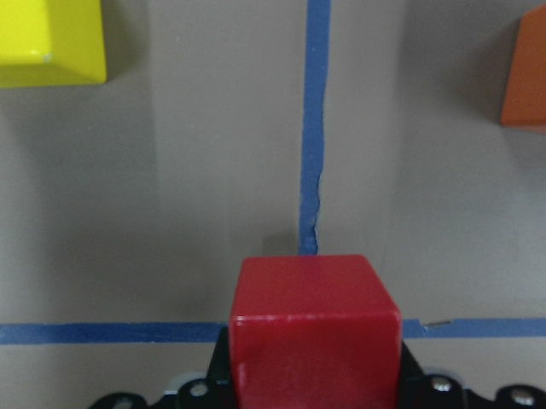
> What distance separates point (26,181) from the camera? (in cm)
roughly 16.9 centimetres
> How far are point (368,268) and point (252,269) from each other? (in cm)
roughly 4.5 centimetres
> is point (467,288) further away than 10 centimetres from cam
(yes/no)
yes
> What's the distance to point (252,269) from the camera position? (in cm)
roughly 15.2 centimetres
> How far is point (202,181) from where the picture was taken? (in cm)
roughly 17.3 centimetres
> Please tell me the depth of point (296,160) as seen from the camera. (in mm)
roughly 174 millimetres
